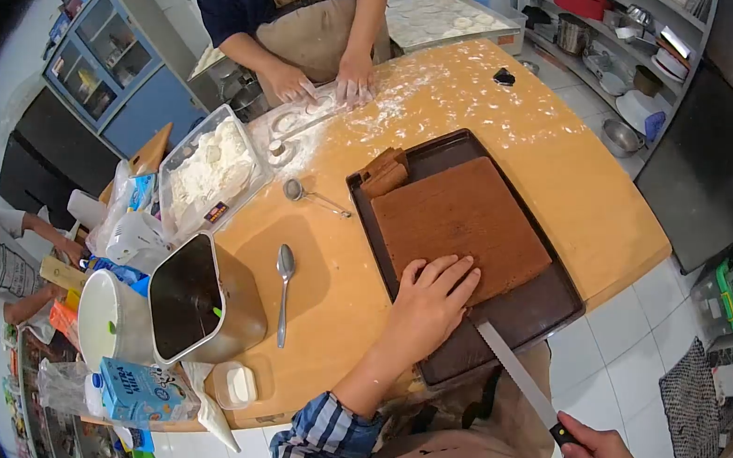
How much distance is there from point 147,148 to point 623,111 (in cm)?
242.6

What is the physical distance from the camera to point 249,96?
63.36 inches

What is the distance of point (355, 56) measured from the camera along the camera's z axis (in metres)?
0.580

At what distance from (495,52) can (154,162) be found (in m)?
1.230

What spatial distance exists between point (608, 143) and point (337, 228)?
57.90 inches

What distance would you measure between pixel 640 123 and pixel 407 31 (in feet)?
4.448

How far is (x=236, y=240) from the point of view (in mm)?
530

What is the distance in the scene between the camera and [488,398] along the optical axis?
1.452 ft

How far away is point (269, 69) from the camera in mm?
586

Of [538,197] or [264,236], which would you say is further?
[264,236]

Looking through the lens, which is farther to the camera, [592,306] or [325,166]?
[325,166]

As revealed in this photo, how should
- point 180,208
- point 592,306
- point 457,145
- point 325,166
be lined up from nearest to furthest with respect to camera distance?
point 592,306 → point 457,145 → point 325,166 → point 180,208

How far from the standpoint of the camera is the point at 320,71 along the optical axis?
64.5 cm

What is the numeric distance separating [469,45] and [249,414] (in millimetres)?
975

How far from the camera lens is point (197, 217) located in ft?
1.782

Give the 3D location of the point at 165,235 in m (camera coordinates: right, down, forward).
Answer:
(-0.468, 0.007, 0.544)

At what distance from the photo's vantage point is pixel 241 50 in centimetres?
57.7

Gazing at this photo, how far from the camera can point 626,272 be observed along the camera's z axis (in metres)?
0.302

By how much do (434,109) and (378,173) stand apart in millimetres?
231

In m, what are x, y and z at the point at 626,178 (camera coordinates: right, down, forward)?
(0.463, -0.104, 0.352)

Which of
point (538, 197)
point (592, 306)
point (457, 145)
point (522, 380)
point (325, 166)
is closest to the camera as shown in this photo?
point (522, 380)

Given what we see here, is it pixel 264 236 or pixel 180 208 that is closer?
pixel 264 236

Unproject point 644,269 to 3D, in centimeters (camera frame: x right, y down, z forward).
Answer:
(44.3, 5.7, 29.4)
